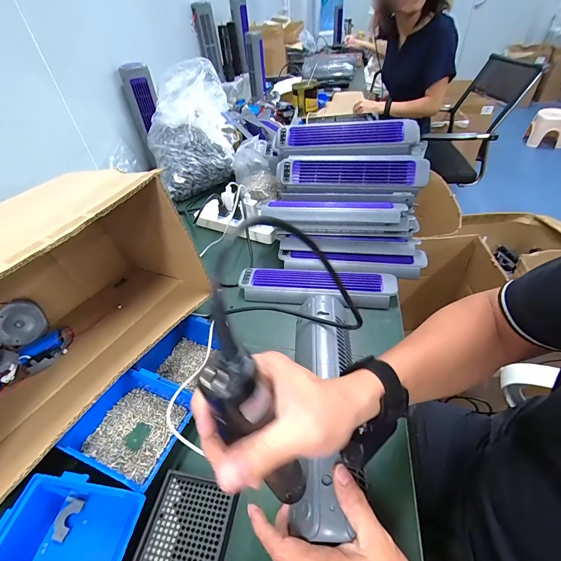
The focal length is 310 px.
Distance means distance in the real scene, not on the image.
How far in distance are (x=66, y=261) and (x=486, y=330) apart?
0.693m

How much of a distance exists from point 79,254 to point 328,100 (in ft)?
5.067

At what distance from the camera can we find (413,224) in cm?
64.3

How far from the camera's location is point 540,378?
1.785 ft

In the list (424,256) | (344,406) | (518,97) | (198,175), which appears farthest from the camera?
(518,97)

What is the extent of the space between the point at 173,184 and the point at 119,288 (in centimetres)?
39.3

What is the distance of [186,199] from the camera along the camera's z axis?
93.9cm

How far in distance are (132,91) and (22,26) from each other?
150.3cm

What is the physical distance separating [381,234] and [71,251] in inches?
24.31

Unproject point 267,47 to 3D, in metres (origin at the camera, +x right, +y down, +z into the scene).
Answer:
(-0.085, -1.501, 1.991)

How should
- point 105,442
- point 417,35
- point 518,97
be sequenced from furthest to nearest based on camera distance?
point 518,97
point 417,35
point 105,442

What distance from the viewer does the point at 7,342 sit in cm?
52.1

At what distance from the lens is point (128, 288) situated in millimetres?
642

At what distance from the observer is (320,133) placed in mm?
717

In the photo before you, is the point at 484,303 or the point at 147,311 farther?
the point at 147,311

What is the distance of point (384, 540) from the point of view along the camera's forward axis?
27.2 cm

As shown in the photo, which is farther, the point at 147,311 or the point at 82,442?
the point at 147,311

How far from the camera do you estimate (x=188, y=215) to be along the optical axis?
851 millimetres

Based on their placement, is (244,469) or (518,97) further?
(518,97)

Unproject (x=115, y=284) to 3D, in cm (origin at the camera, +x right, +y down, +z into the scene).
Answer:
(-34.8, 0.8, 65.2)

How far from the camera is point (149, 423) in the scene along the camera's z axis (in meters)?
0.428

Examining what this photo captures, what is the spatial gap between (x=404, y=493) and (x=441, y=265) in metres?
0.986

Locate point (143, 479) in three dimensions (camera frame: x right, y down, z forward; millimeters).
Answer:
(-166, 242, 376)
